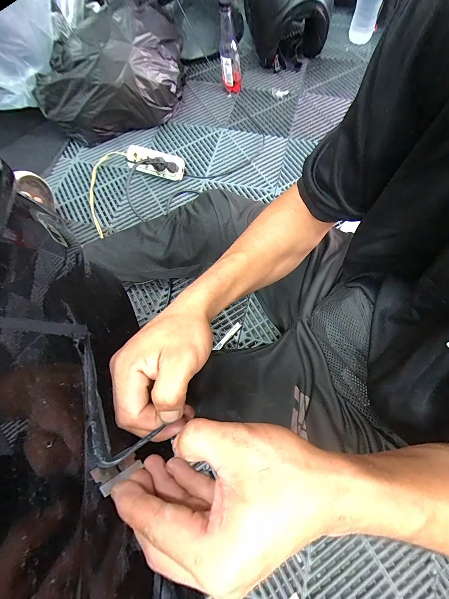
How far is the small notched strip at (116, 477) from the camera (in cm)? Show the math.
Edge pixels: (98, 486), (140, 460)
Physical size: about 3.7 cm
Apparent size = sqrt((140 - 98)^2 + (486 - 460)^2) = 49 px
Focal length: about 250 px
Distance = focal length * physical size / apparent size = 250 * 3.7 / 49 = 18.9 cm
